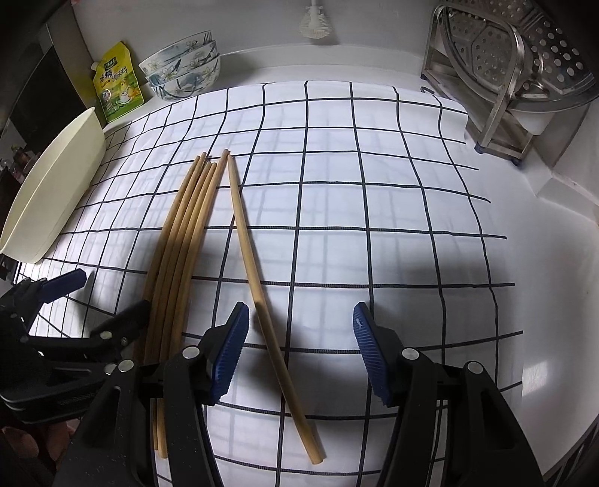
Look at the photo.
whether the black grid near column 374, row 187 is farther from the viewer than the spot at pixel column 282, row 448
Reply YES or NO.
YES
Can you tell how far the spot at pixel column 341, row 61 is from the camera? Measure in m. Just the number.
0.280
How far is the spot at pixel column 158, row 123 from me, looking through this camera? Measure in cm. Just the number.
22.9
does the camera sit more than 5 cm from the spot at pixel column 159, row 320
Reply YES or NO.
YES
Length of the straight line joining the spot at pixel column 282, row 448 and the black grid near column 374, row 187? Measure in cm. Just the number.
18.5
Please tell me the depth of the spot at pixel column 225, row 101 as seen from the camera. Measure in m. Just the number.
0.215
